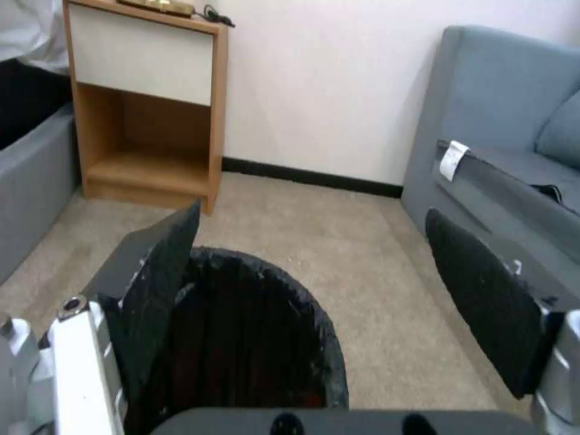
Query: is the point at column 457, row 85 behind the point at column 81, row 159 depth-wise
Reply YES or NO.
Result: YES
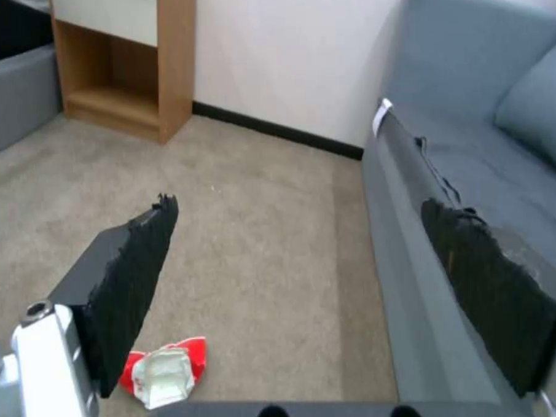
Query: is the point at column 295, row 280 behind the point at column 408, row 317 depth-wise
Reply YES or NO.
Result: YES
